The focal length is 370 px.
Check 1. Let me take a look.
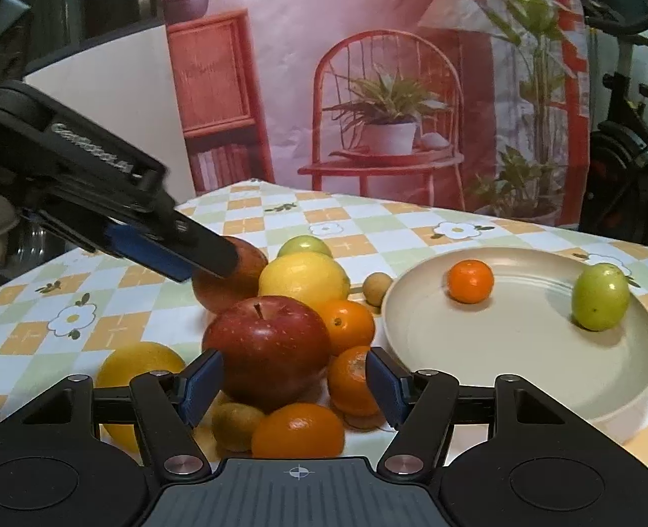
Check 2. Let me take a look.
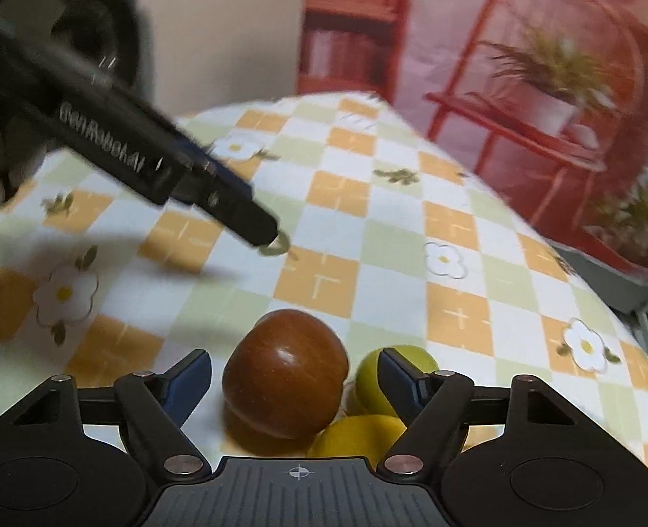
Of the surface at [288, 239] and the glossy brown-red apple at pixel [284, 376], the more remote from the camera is the surface at [288, 239].
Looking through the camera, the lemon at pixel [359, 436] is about 14.9cm away.
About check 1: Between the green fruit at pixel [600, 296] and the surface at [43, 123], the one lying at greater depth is the green fruit at pixel [600, 296].
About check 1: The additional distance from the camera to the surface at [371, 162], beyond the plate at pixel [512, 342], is 73.4cm.
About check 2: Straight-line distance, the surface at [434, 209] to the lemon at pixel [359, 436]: 25.6cm.
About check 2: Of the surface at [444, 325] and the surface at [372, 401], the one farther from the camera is the surface at [444, 325].
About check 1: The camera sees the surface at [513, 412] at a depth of 7.1cm.
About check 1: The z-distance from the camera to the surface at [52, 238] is 106.2cm.
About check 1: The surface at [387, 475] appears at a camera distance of 5.6cm.
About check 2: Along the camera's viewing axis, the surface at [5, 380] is 16.7cm out.
